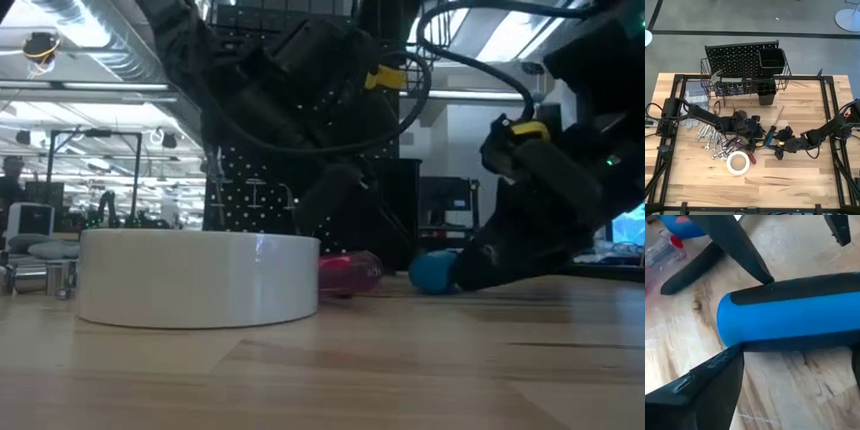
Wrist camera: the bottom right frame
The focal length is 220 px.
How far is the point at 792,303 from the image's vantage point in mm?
90

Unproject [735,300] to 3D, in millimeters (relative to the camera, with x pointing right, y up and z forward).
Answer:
(-7, 10, 101)

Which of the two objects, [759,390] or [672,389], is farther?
[759,390]

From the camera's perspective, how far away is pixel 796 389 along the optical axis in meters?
0.105

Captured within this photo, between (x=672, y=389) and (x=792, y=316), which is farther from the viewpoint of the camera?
(x=792, y=316)

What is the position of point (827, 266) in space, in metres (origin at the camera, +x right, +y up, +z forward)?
(0.047, 0.035, 0.134)

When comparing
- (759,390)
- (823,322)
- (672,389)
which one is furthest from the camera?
(759,390)

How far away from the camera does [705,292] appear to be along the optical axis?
0.515 feet

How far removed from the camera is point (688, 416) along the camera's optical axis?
0.055 metres

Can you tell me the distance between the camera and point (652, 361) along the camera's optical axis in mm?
142

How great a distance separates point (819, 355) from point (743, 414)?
0.046 m

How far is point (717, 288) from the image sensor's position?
6.12 inches

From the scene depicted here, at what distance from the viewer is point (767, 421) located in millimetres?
103

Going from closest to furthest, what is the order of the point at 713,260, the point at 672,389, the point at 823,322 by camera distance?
the point at 672,389 → the point at 823,322 → the point at 713,260

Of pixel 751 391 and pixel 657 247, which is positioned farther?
pixel 657 247

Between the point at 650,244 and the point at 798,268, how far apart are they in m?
0.109

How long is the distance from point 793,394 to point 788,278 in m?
0.071

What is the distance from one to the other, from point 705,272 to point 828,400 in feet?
0.398

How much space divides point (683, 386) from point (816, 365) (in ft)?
0.216

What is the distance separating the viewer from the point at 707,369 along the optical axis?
7.7 centimetres

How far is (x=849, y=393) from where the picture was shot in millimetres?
96

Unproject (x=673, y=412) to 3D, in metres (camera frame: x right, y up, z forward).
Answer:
(-0.016, -0.019, 0.049)
